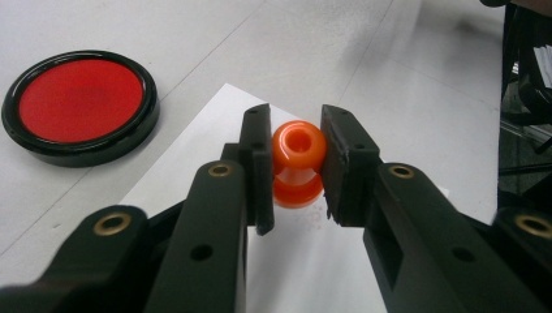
1. Given the spot at pixel x=530, y=81 and the spot at pixel x=56, y=235, return the one closer to the camera.
spot at pixel x=56, y=235
2. Is the camera more than 10cm away from the spot at pixel x=438, y=47? Yes or no?
Yes.
3. ok so the spot at pixel x=3, y=159 and the spot at pixel x=180, y=82, which one is further away from the camera in this shot
spot at pixel x=180, y=82
4. Depth to the spot at pixel x=483, y=206, please. [cm]
16.1
5. the depth at the spot at pixel x=370, y=34? [cm]
23.0
6. how far is it the spot at pixel x=370, y=34 to the spot at pixel x=3, y=159
[cm]
24.9
